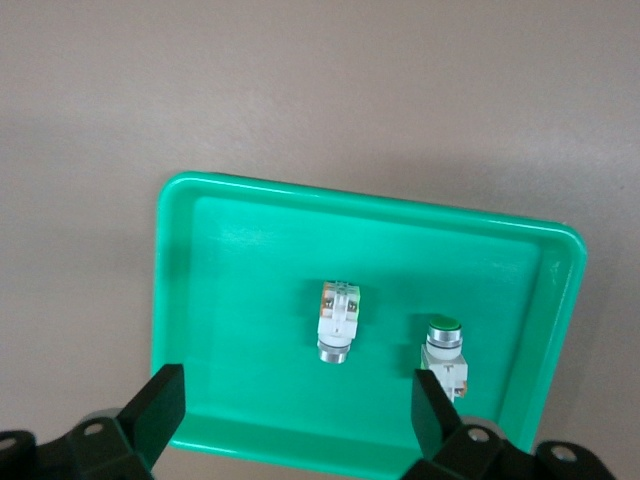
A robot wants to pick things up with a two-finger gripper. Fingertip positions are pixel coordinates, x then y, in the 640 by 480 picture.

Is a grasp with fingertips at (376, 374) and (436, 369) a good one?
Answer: No

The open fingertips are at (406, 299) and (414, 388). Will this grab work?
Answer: No

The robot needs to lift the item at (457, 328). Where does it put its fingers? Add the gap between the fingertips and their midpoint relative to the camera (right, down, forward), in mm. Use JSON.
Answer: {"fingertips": [[408, 351], [469, 346]], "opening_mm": 52, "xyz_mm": [100, 91, 335]}

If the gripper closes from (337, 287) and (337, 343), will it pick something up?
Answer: No

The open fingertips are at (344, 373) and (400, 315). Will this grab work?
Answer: No

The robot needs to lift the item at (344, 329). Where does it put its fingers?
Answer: [[307, 312], [367, 320]]

